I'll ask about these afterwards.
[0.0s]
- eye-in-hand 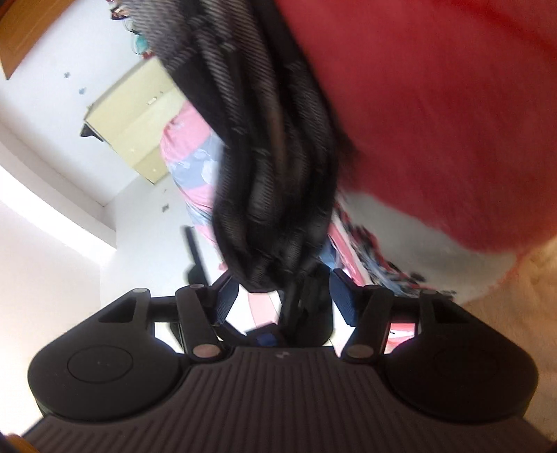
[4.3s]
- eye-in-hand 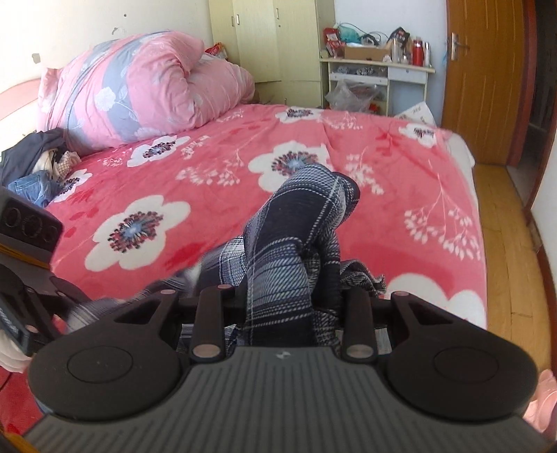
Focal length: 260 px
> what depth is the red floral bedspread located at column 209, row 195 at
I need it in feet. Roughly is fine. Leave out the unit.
2
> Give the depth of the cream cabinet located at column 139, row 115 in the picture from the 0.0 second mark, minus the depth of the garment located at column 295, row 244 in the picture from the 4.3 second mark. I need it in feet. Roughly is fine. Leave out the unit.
6
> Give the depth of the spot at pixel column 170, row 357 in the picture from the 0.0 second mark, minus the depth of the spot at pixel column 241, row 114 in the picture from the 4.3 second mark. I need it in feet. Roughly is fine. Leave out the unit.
-3
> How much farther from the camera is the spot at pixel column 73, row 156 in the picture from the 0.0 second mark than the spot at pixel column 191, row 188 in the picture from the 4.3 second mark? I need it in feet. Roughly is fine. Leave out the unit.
5
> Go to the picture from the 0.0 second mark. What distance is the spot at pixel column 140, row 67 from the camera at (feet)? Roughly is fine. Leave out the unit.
6
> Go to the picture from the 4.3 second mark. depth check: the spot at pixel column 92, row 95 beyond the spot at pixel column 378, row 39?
no
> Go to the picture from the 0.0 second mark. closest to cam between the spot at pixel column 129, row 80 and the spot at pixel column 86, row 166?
spot at pixel column 129, row 80
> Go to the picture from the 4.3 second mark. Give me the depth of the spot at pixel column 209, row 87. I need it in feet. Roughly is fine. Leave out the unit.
4
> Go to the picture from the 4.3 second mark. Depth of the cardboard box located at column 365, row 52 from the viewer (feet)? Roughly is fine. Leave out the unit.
5
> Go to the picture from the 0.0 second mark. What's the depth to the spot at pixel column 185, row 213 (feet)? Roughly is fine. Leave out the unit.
7
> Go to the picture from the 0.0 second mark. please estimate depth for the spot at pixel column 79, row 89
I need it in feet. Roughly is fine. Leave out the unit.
6
